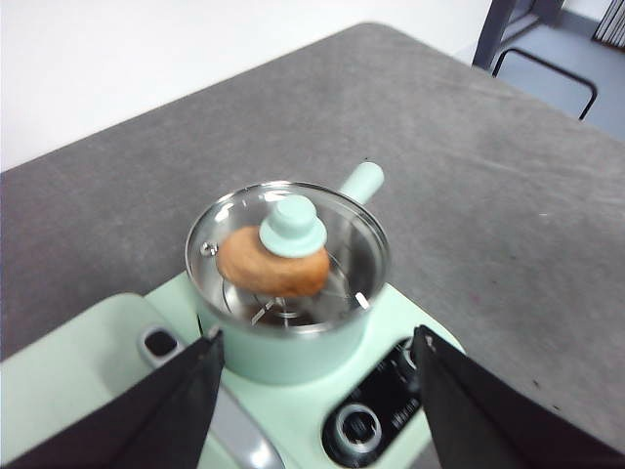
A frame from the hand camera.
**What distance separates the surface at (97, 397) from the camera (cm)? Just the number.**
31.4

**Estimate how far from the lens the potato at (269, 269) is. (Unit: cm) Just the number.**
33.6

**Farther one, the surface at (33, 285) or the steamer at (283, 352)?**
surface at (33, 285)

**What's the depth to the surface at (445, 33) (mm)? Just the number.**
1251

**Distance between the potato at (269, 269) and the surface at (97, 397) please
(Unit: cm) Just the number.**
14.9

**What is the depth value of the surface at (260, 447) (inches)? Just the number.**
10.4

